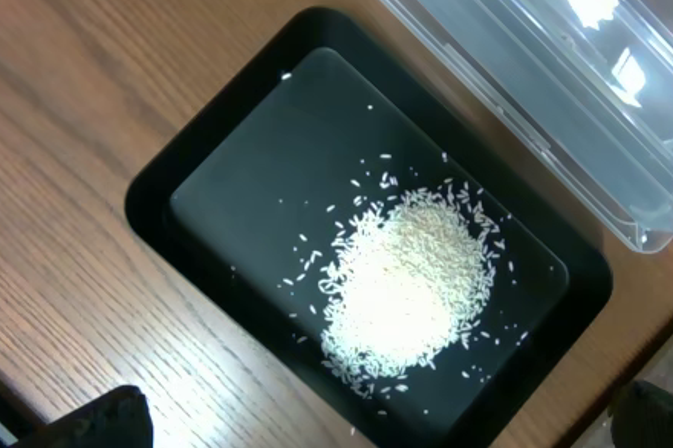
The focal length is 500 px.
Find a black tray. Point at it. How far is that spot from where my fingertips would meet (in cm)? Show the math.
Where the fingertips would meet: pixel (373, 410), depth ~ 9.5 cm
Black tray: pixel (321, 109), depth ~ 34.8 cm
Ahead = object depth - fingertip depth = 34.8 - 9.5 = 25.3 cm
Right of the fingertips ~ -3.9 cm
Down from the fingertips ~ -12.2 cm
Distance = sqrt(ahead**2 + right**2 + down**2) = sqrt(25.3**2 + (-3.9)**2 + (-12.2)**2) = 28.4 cm
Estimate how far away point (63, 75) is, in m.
0.333
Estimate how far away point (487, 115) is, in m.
0.362
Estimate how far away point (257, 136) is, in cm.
34.3
